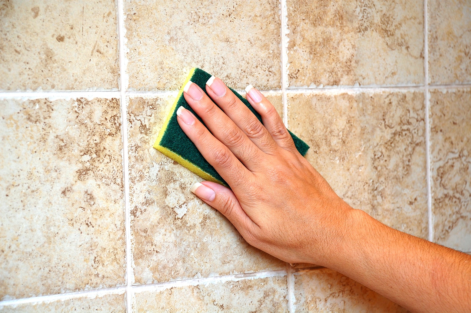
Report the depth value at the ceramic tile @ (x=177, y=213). About 33 centimetres.
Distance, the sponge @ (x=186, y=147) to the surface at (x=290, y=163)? About 9 centimetres apart.
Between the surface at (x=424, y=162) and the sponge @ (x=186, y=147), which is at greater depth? The surface at (x=424, y=162) is more distant.
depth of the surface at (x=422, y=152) I'd say 38 centimetres.
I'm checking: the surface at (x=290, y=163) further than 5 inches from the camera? Yes
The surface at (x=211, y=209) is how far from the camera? Estimated at 34 centimetres.
